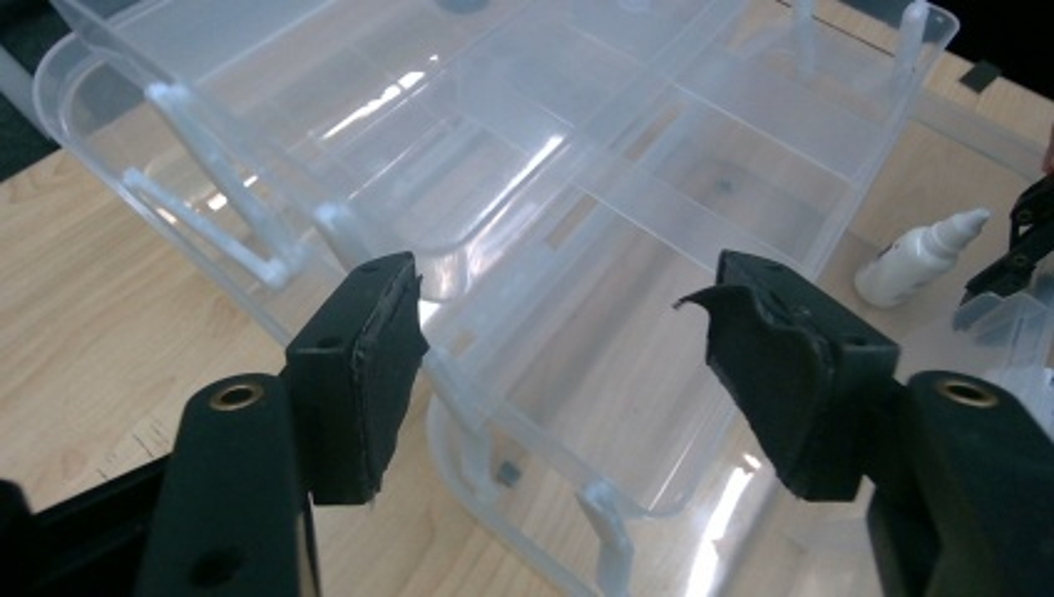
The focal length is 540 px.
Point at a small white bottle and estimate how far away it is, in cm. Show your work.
Position in the image: (918, 254)
Endpoints: (863, 300), (981, 209)
Size in pixels = √((981 - 863)² + (300 - 209)²) = 149 px
Real size ≈ 8.4 cm
Distance from the camera = focal length · real size / size in pixels = 540 · 8.4 / 149 = 30.4 cm
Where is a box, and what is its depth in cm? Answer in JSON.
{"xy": [622, 187], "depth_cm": 37.4}
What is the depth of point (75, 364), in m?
0.292
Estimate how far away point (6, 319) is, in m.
0.300
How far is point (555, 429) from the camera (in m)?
0.297
